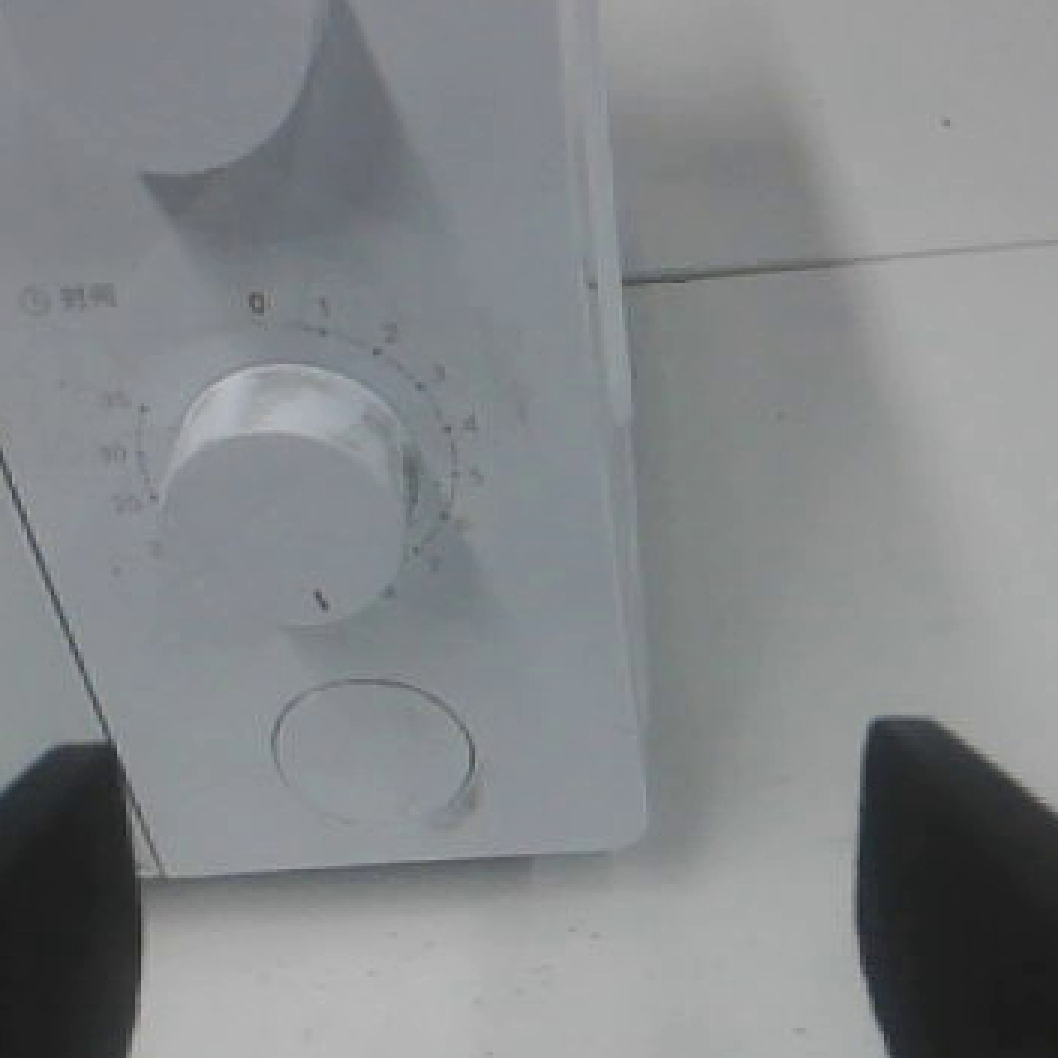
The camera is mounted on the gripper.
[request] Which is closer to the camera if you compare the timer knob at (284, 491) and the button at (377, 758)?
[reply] The timer knob.
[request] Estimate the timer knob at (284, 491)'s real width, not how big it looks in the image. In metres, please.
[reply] 0.034 metres.
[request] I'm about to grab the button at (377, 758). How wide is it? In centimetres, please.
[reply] 3.4 centimetres.
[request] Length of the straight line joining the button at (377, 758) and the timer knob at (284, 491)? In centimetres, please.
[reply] 6.7 centimetres.
